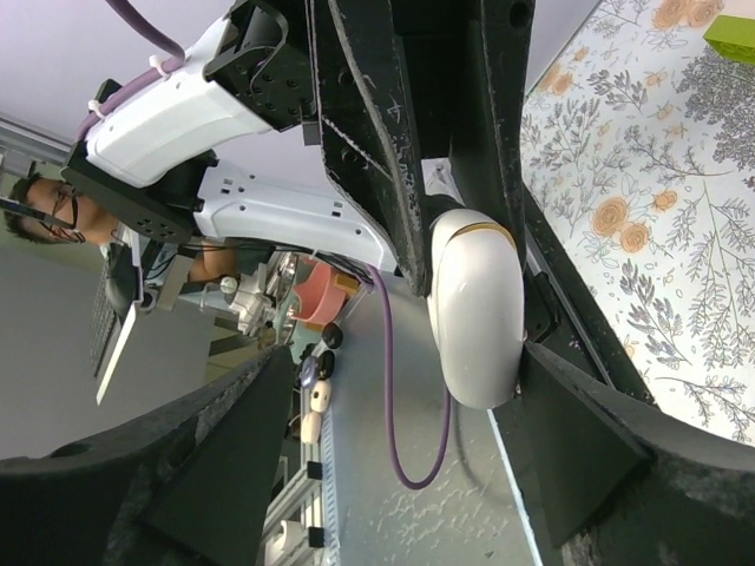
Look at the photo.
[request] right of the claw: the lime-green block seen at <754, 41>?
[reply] yes
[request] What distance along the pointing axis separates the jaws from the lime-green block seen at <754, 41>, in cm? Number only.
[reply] 29.8
